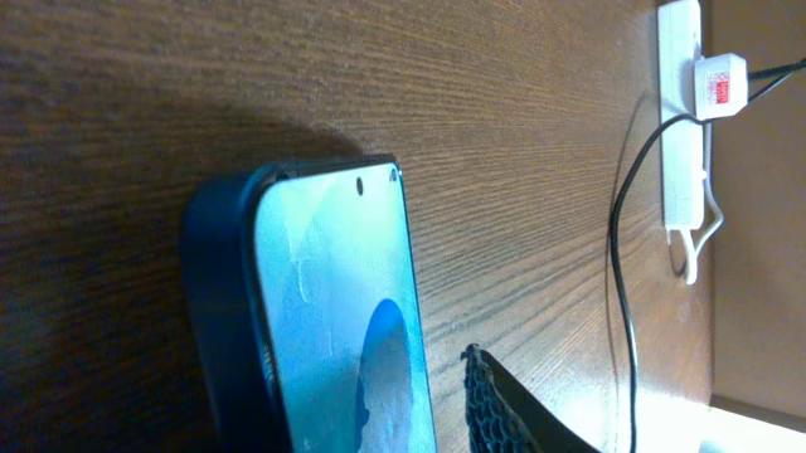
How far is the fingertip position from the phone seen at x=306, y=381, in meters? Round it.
0.04m
